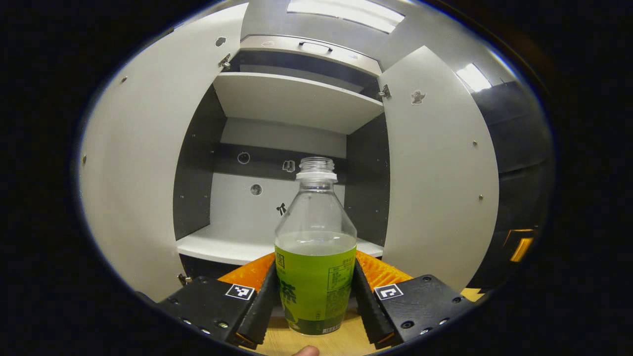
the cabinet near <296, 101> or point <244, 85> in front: point <244, 85>
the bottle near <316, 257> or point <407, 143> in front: the bottle near <316, 257>
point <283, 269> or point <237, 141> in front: point <283, 269>
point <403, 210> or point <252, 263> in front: point <252, 263>
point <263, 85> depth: 0.312 metres
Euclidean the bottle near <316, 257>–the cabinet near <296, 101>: 0.433 metres
